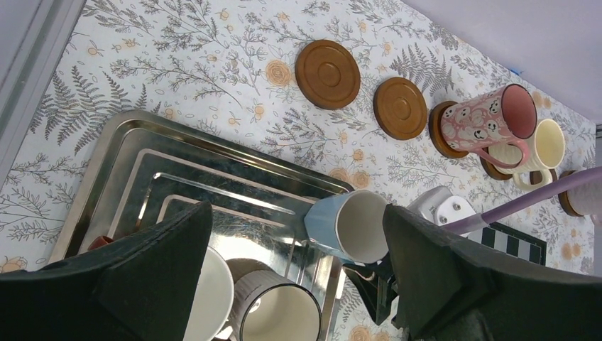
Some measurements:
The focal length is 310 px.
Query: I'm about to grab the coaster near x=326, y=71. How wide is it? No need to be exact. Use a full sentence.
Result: The real-world width of the coaster near x=326, y=71 is close to 11 centimetres.
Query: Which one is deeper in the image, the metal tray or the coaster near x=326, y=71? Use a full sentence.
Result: Of the coaster near x=326, y=71 and the metal tray, the one sitting further away is the coaster.
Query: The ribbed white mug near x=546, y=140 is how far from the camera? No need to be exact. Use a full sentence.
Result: The camera sees the ribbed white mug near x=546, y=140 at a depth of 57 centimetres.
